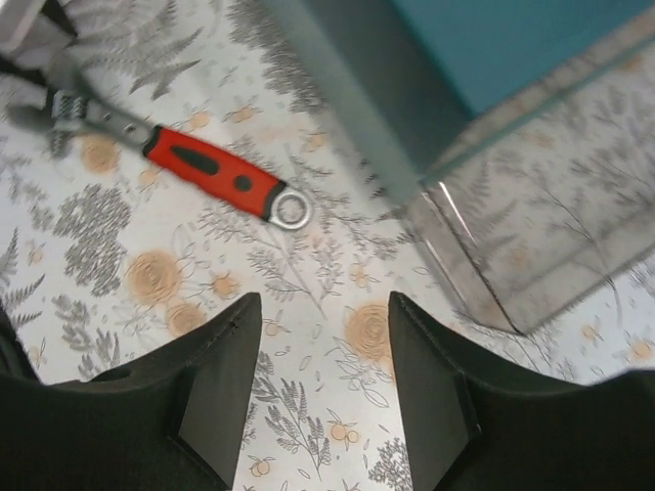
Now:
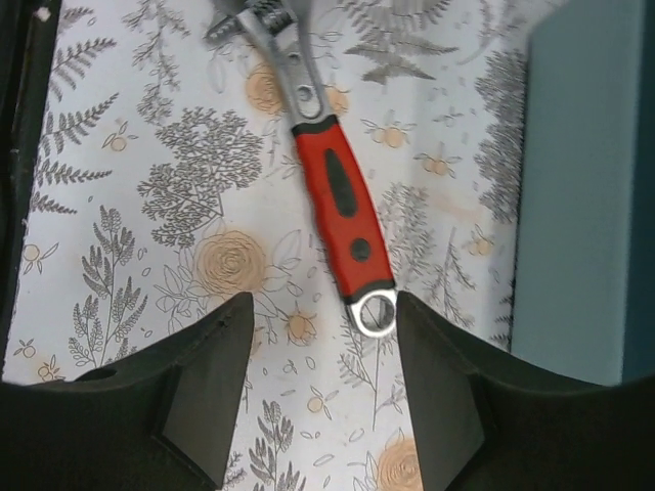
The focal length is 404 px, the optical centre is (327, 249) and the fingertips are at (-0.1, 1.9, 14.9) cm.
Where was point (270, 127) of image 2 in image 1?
[117, 176]
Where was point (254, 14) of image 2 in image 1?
[64, 119]
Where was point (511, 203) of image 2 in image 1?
[317, 95]
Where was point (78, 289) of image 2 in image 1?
[73, 357]
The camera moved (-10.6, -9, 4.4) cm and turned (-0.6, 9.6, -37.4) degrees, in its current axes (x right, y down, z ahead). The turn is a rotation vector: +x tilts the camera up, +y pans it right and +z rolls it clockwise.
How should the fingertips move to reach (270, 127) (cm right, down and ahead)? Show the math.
In image 1: (117, 176)
Lens distortion: small
Corrected for the turn = (117, 176) rotated by (0.6, -9.6, 37.4) degrees = (128, 19)
Parallax in x = 128 - 270 = -142 px
Pixels from centre = 128 - 327 = -199 px
Depth = (focal length × move right - pixels from centre × move ahead) / parallax = (404 × (-10.6) - (-199) × 4.4) / (-142) = (-4282.4 - (-875.6)) / (-142) = -3406.8 / (-142) = 24.0 cm
Right of the camera = (x - centre x) × depth / focal length = (270 - 327) × 24.0 / 404 = -3.4 cm
Down from the camera = (y - centre y) × depth / focal length = (127 - 249) × 24.0 / 404 = -7.2 cm
From the fingertips = (right, down, depth) - fingertips = (-3.4, -7.2, 24.0) - (-0.1, 1.9, 14.9) = (-3.3, -9.1, 9.1) cm
Is that point where the fingertips would close? no
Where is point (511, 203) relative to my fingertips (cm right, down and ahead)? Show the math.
In image 1: (317, 95)
Lens distortion: small
Corrected for the turn = (317, 95) rotated by (0.6, -9.6, 37.4) degrees = (351, 95)
Parallax in x = 351 - 511 = -160 px
Pixels from centre = 351 - 327 = 24 px
Depth = (focal length × move right - pixels from centre × move ahead) / parallax = (404 × (-10.6) - 24 × 4.4) / (-160) = (-4282.4 - 105.6) / (-160) = -4388 / (-160) = 27.4 cm
Right of the camera = (x - centre x) × depth / focal length = (511 - 327) × 27.4 / 404 = 12.5 cm
Down from the camera = (y - centre y) × depth / focal length = (203 - 249) × 27.4 / 404 = -3.1 cm
From the fingertips = (right, down, depth) - fingertips = (12.5, -3.1, 27.4) - (-0.1, 1.9, 14.9) = (12.6, -5.0, 12.5) cm
Is that point where the fingertips would close? no
